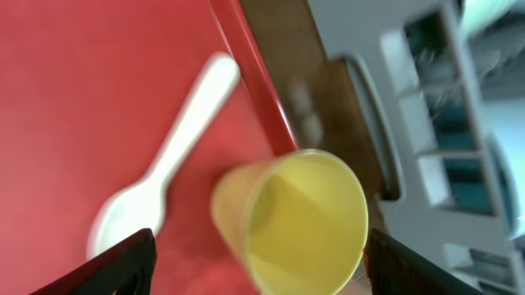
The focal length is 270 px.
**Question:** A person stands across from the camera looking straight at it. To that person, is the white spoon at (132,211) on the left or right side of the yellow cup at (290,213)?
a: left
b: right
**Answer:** b: right

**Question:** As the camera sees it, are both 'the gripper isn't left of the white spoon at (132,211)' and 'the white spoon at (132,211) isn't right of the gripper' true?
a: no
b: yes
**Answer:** b: yes

